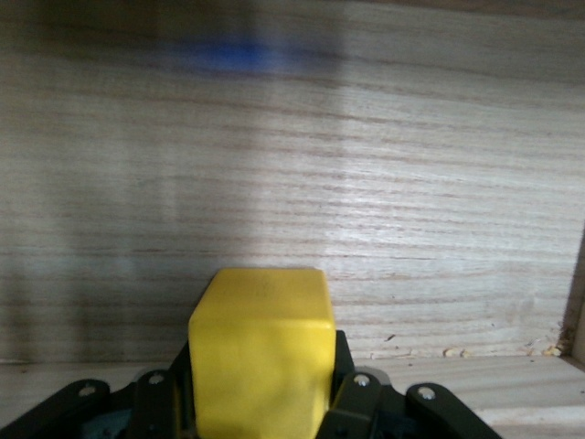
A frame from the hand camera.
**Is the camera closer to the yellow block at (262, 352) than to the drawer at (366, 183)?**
Yes

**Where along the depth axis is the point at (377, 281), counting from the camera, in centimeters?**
17.5 centimeters from the camera.

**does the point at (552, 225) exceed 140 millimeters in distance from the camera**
Yes

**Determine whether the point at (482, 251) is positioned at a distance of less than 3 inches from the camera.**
No

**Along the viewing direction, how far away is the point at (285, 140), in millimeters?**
Somewhere near 158 millimeters.

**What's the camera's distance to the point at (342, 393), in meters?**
Roughly 0.110 meters.

